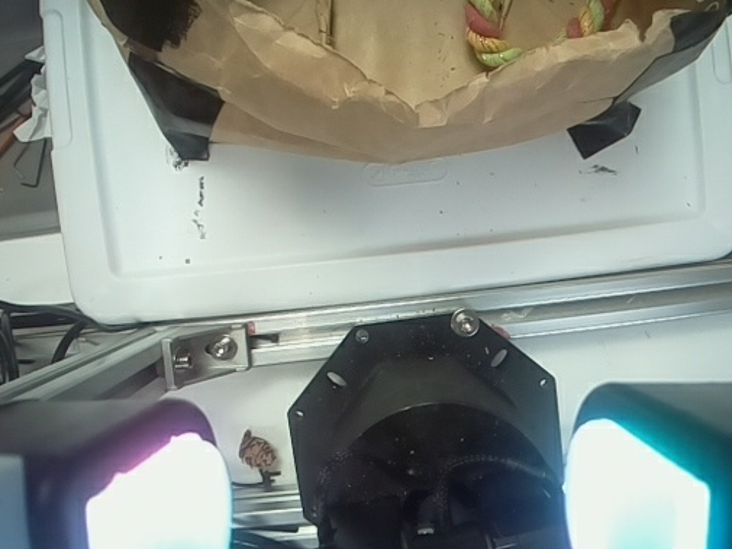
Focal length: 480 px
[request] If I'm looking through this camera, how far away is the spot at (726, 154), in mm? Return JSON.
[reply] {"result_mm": 270}
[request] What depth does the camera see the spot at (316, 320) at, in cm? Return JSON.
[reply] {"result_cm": 28.9}
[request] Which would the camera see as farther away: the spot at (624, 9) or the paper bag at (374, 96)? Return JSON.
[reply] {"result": "spot at (624, 9)"}
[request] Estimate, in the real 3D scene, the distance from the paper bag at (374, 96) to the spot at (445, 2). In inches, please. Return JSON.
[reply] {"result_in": 6.5}
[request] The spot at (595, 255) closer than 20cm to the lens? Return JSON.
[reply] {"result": false}
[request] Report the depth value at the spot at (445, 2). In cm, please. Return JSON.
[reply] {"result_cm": 26.8}
